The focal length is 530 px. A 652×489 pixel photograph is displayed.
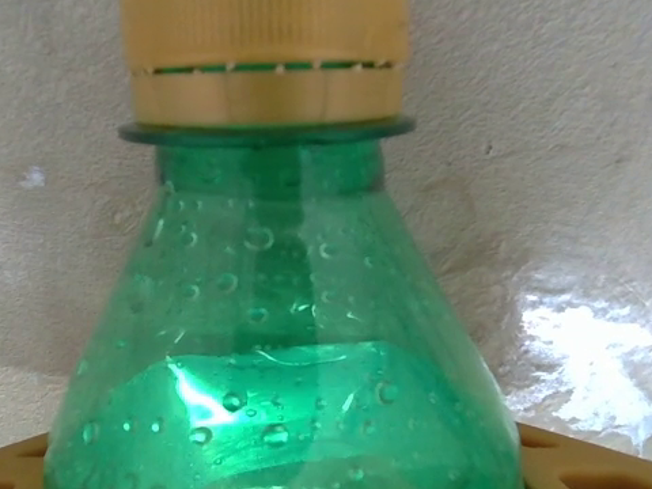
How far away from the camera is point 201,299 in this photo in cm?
6.5

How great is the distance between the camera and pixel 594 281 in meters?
0.092

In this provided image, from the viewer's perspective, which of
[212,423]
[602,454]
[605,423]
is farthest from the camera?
[605,423]

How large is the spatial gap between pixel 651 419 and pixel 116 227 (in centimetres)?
10.5

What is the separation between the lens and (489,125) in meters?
0.081

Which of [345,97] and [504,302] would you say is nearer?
[345,97]

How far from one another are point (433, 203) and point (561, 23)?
0.098 ft

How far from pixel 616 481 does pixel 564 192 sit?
0.041 metres

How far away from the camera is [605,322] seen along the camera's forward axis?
0.096m

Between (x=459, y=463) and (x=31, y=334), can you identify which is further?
(x=31, y=334)

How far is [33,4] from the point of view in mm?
72

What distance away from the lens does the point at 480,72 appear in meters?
0.077

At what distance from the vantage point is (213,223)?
68mm

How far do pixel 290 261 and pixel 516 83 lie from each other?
0.042 m

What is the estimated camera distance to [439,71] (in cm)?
7.7

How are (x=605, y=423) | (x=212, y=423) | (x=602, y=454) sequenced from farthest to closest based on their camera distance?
(x=605, y=423)
(x=602, y=454)
(x=212, y=423)

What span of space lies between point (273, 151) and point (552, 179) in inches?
1.77

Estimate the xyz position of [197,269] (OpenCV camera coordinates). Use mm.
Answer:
(-16, 3, 67)

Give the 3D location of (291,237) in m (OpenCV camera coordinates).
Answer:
(-0.005, -0.001, 0.067)

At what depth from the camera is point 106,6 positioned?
7.2 cm

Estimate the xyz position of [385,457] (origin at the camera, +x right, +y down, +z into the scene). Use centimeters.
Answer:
(0.6, 2.3, 5.8)

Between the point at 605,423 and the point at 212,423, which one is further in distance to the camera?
the point at 605,423

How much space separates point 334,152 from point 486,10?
0.029 meters
